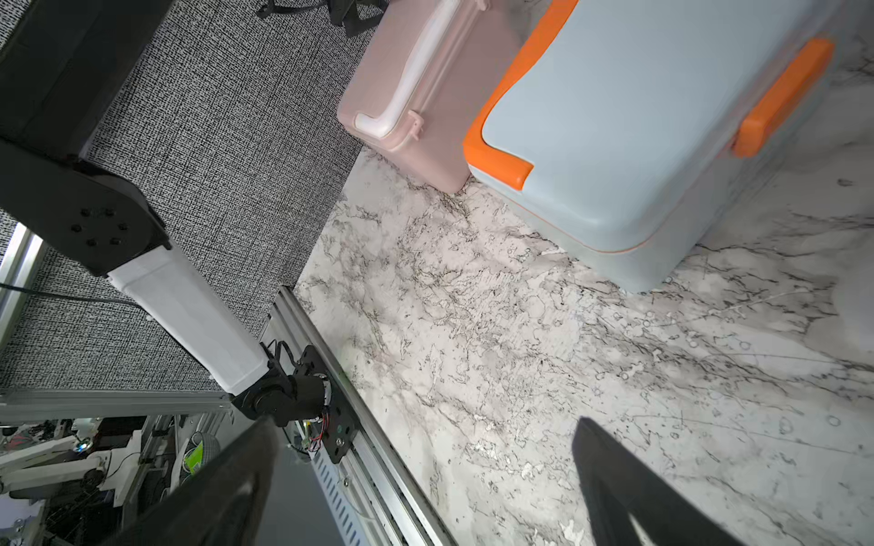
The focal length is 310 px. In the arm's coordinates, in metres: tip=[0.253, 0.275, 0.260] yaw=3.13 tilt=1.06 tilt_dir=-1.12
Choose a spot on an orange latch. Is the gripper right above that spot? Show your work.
Orange latch: at (781, 99)
Spot straight below the gripper: (600, 425)
Error right in the picture: about 0.137 m
Error up in the picture: about 0.140 m
Picture right, in the arm's axes = (cos(yaw), sin(yaw)) = (cos(3.13), sin(3.13)) = (-1.000, 0.012)
Picture up, in the arm's axes = (-sin(yaw), cos(yaw)) = (-0.012, -1.000)
Move = error right * picture right + error up * picture up = 0.137 * (-1.000, 0.012) + 0.140 * (-0.012, -1.000) = (-0.139, -0.138) m
New position = tip + move = (0.253, 0.275) + (-0.139, -0.138) = (0.114, 0.137) m
Length of the move = sqrt((-0.139)^2 + (-0.138)^2) = 0.196 m
Lined up (within 0.02 m)? 0.196 >= 0.02, so no
